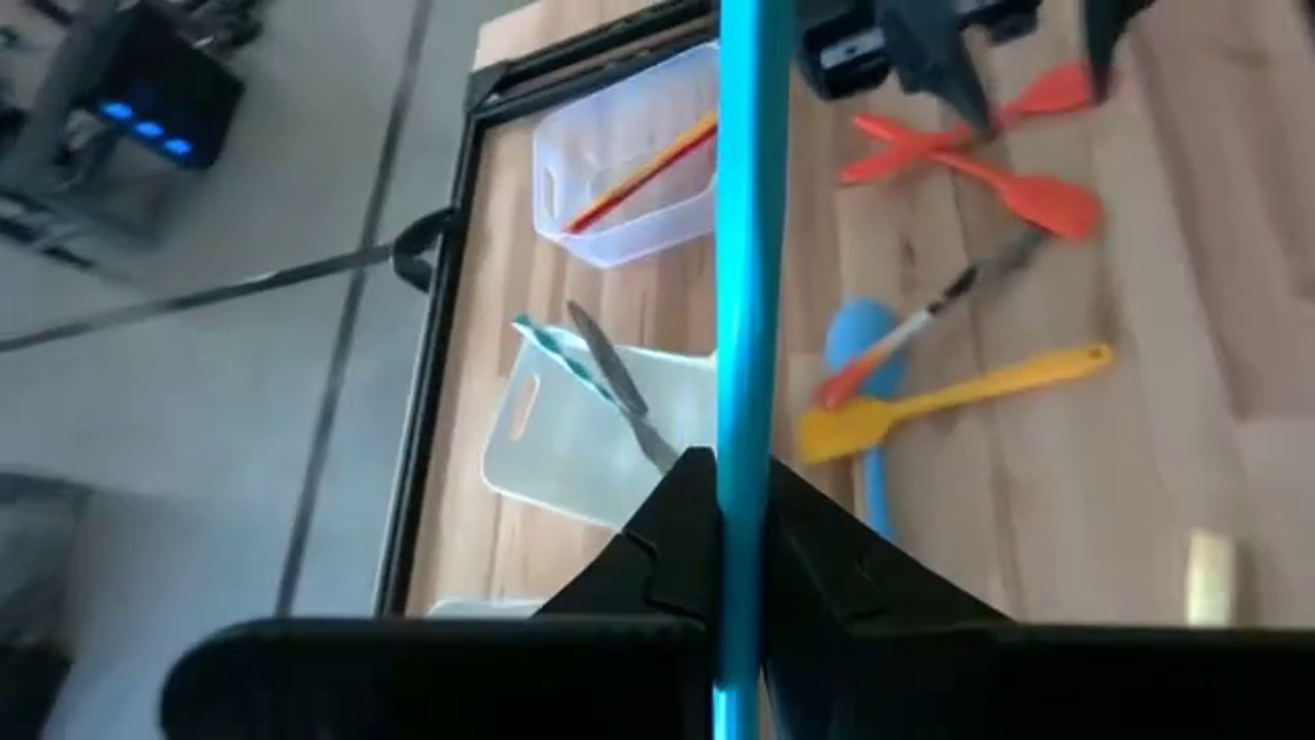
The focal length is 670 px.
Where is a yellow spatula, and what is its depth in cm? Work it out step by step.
Pixel: (847, 430)
Endpoints: (799, 439), (1112, 361)
Size in the image = sqrt((1112 - 799)^2 + (439 - 361)^2) = 323 px
Real size ≈ 20.6 cm
Distance = focal length * real size / size in the image = 670 * 20.6 / 323 = 42.7 cm
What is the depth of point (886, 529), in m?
0.45
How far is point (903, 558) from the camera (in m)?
0.07
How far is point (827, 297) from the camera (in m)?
0.53
